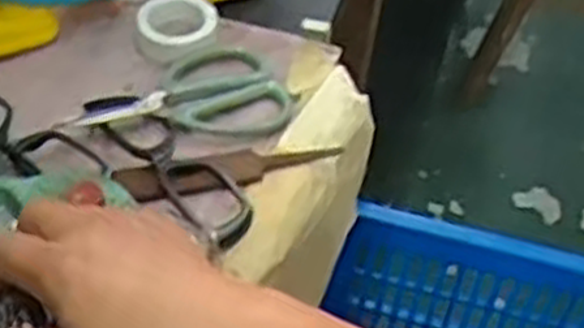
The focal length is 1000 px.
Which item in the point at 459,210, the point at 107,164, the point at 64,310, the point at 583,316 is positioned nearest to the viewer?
the point at 64,310

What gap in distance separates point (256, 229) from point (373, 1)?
2.299 feet

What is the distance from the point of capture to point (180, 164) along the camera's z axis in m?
0.591

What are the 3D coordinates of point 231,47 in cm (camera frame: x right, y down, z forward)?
(-4.1, -7.9, 67.5)

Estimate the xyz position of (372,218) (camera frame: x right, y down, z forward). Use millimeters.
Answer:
(81, 55, 1040)

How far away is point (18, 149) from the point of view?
1.886ft

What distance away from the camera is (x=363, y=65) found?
1.347m

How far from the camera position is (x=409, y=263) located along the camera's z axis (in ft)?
3.556

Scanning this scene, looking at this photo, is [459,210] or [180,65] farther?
[459,210]

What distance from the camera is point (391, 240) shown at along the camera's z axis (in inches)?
41.50

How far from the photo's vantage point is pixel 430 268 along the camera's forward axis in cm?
107.8

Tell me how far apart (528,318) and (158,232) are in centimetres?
74.2

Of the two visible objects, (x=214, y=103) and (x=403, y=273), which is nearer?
(x=214, y=103)

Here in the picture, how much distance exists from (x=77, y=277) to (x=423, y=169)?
52.00 inches

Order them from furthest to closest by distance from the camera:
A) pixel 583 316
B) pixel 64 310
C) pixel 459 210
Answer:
1. pixel 459 210
2. pixel 583 316
3. pixel 64 310

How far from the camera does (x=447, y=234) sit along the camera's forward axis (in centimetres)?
103.3

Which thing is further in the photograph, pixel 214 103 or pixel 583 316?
pixel 583 316

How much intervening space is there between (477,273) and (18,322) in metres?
0.678

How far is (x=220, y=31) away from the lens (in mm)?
678

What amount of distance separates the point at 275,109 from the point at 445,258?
468mm

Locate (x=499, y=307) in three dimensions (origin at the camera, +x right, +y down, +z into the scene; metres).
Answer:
(0.216, 0.150, 1.093)

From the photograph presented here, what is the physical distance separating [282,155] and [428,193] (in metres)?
1.104

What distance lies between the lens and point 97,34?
2.228 feet
